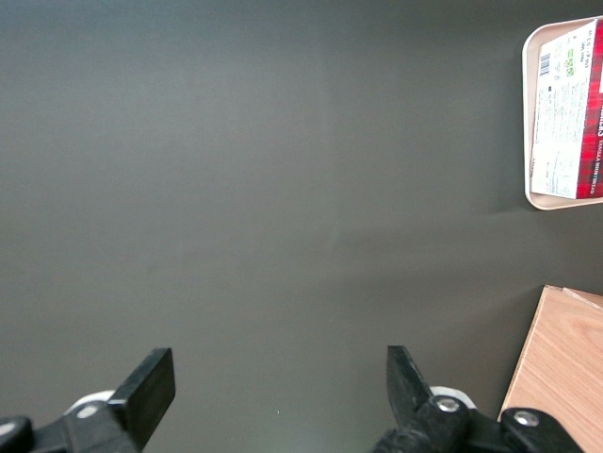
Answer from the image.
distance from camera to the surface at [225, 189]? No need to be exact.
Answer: 56 centimetres.
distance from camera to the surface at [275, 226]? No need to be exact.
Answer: 57 centimetres.
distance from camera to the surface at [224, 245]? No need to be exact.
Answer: 58 centimetres.
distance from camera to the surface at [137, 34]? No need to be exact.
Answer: 51 centimetres.
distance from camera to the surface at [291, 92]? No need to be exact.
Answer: 53 centimetres.
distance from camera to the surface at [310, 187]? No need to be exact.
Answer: 56 centimetres.
